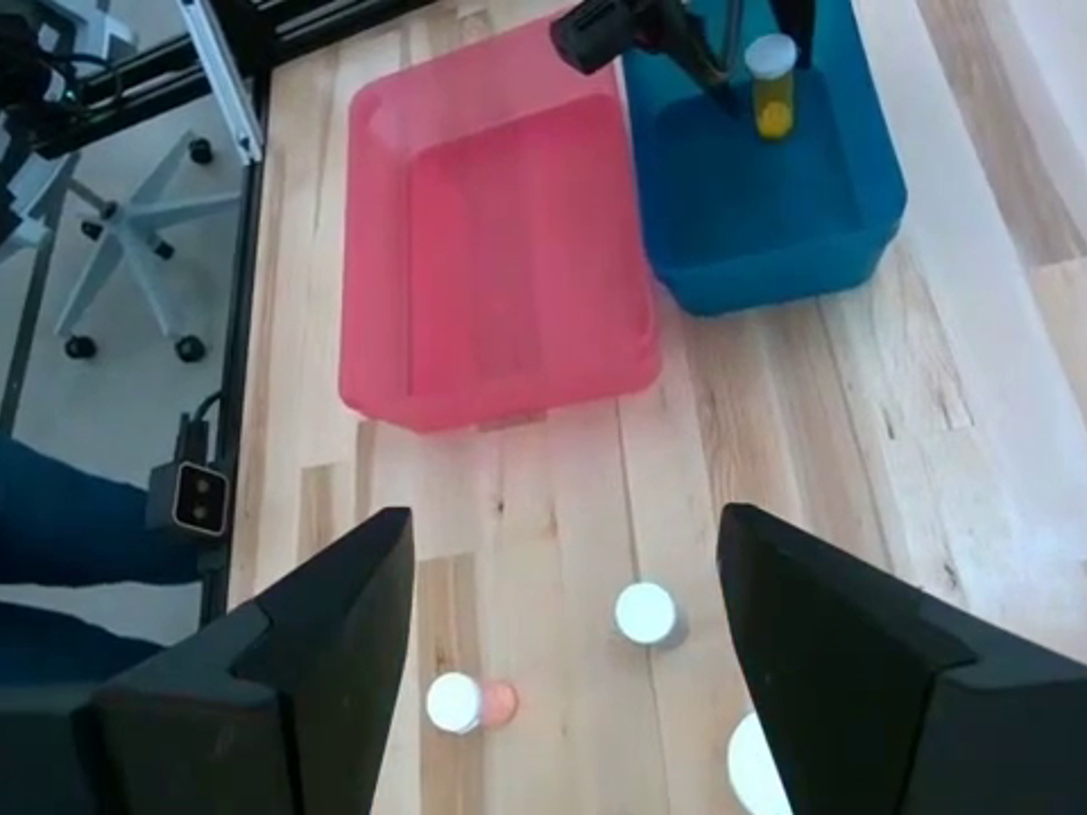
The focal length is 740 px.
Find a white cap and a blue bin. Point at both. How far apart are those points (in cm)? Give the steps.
White cap: pixel (454, 693), depth ≈ 34.9 cm
Blue bin: pixel (771, 213), depth ≈ 44.6 cm
Gap across the image ≈ 31.8 cm
Depth gap = 44.6 - 34.9 = 9.7 cm
Total distance = √(gap across the image² + depth gap²) = √(31.8² + 9.7²) = 33.2 cm
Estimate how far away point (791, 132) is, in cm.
46.0
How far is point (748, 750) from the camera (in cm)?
29.2
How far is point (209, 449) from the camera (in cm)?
51.6
